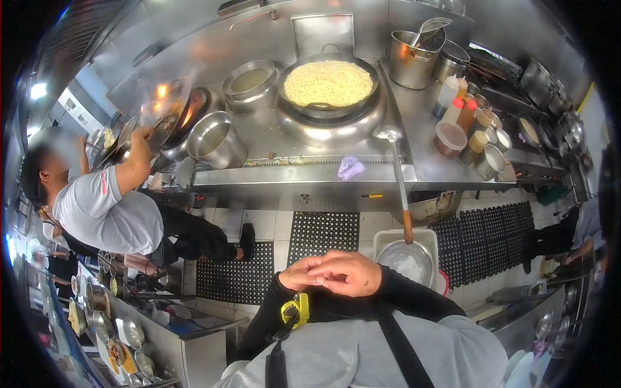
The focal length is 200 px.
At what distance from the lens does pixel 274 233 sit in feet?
4.89

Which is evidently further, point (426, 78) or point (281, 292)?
point (426, 78)

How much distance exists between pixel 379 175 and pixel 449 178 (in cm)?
31.1

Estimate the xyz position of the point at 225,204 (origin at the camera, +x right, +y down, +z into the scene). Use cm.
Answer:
(-72.2, 7.9, 159.2)

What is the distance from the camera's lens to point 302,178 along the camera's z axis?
30.37 inches

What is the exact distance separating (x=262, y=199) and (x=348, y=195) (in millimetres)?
677

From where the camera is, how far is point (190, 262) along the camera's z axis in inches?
57.06

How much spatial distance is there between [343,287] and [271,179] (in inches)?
22.38

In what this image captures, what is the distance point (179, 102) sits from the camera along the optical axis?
2.957ft

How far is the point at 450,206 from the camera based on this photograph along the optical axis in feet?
2.98

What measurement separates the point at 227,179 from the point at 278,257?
779 millimetres

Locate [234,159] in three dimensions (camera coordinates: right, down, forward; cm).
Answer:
(-34.0, -15.8, 84.0)

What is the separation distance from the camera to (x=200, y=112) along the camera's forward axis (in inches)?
37.43

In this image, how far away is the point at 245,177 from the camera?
825mm

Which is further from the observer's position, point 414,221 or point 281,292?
point 414,221

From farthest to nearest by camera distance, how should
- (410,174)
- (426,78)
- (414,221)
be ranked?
(414,221) → (426,78) → (410,174)

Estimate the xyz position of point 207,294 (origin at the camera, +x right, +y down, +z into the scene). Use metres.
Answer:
(-0.855, 0.826, 1.345)

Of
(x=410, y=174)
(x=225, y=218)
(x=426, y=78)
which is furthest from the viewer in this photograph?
(x=225, y=218)

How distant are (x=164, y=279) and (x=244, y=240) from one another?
719 mm

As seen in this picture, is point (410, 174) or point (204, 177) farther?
point (204, 177)

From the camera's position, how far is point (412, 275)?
2.855ft

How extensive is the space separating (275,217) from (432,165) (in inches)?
47.28

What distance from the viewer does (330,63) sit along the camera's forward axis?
0.81 metres
